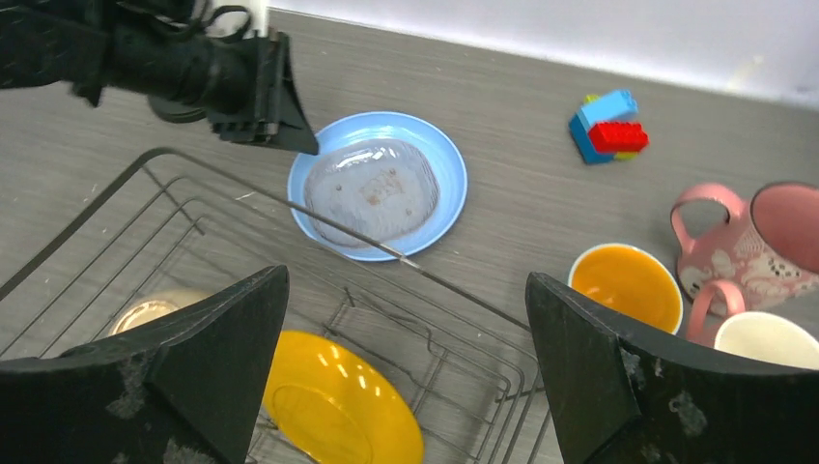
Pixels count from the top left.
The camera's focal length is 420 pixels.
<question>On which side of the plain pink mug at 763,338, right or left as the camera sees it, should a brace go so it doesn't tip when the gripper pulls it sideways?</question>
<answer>left</answer>
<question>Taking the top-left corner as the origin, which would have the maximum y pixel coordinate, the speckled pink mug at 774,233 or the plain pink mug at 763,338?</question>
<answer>the plain pink mug</answer>
